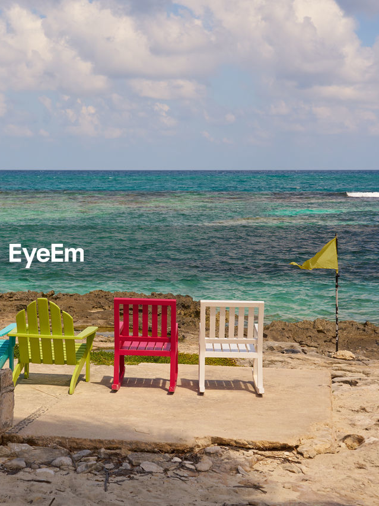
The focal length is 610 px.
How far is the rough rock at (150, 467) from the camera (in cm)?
473.0
